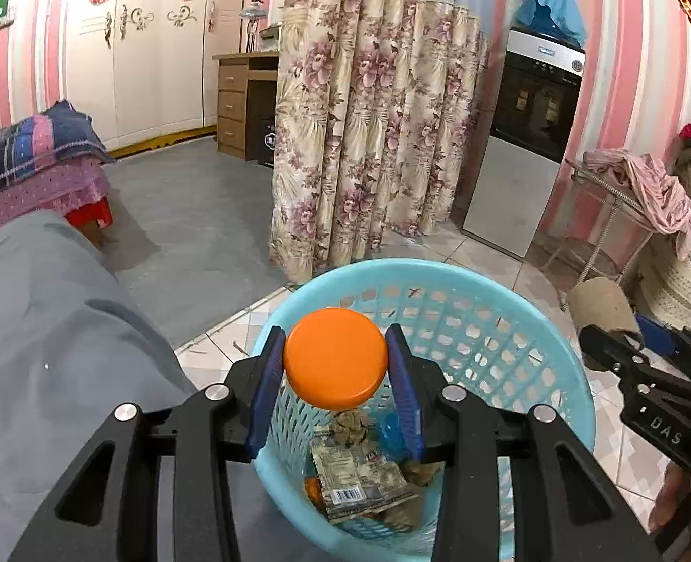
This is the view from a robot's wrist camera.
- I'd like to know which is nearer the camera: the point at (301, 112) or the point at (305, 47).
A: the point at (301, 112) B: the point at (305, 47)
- B
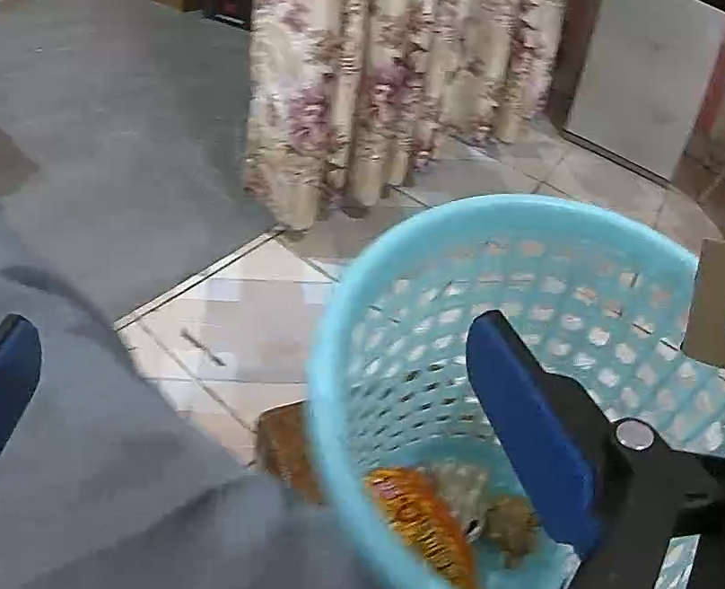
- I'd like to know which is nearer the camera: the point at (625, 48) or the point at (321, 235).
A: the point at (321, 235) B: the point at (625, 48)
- A
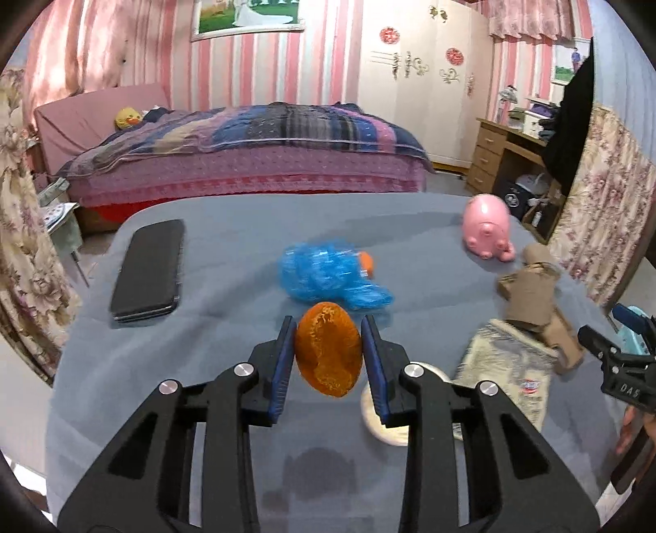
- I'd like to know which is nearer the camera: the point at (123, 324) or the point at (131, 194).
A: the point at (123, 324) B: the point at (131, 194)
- A
